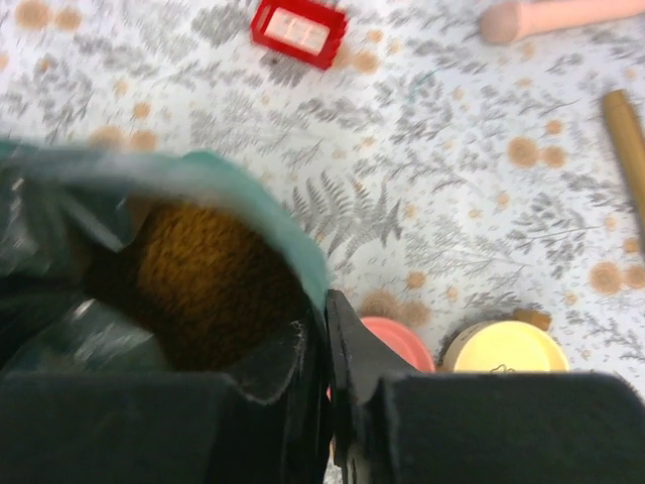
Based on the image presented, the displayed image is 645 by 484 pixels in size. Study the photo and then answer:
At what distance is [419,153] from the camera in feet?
1.727

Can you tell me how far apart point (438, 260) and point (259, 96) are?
11.37 inches

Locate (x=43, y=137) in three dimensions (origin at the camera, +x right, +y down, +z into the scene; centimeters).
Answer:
(-32.0, -12.0, 49.9)

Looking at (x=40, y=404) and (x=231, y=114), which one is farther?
(x=231, y=114)

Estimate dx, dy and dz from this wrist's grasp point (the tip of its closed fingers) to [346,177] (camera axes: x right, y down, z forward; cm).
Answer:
(2.7, -9.5, 36.7)

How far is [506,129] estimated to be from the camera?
539 millimetres

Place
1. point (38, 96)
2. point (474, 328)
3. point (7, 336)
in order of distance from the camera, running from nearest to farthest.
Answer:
point (7, 336)
point (474, 328)
point (38, 96)

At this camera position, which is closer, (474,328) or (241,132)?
(474,328)

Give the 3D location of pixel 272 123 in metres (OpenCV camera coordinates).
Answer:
(-0.059, -0.141, 0.520)

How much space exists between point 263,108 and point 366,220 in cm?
18.1

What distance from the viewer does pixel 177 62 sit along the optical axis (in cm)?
52.3

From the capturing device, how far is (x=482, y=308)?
1.657 feet

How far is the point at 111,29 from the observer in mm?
523

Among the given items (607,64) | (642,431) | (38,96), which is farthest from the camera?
(607,64)

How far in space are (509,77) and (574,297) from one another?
285 mm

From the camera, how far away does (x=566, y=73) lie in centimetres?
55.5

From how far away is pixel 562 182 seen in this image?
1.751 feet

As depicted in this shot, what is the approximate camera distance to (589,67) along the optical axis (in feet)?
1.834

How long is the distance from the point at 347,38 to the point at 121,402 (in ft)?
1.889

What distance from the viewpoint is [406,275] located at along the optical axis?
1.655 ft

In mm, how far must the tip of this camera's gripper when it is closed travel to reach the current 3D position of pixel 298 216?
362

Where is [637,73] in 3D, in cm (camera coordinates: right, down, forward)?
(41.2, -22.1, 56.3)

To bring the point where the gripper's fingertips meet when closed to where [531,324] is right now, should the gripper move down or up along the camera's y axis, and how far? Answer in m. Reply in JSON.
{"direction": "down", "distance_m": 0.068}

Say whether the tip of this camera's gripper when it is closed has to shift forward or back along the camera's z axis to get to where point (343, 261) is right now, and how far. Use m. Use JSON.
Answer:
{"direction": "forward", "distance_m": 0.353}

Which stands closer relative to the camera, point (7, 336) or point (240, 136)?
point (7, 336)

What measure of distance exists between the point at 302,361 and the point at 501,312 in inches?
18.40

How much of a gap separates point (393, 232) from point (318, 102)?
0.592 feet
